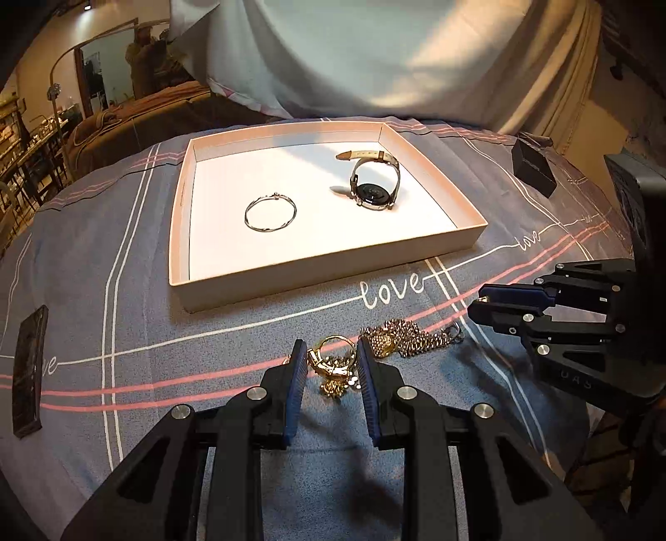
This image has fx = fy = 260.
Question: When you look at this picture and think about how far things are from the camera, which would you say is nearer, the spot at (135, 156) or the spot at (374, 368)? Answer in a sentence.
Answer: Looking at the spot at (135, 156) and the spot at (374, 368), what sits nearer the lens is the spot at (374, 368).

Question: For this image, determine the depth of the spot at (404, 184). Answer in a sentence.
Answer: The camera's distance to the spot at (404, 184) comes out to 0.304 m.

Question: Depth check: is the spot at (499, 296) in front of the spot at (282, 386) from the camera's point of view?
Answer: no

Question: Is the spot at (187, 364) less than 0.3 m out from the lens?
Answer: yes

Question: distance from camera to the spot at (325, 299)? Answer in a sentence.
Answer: The spot at (325, 299) sits 0.194 m from the camera.

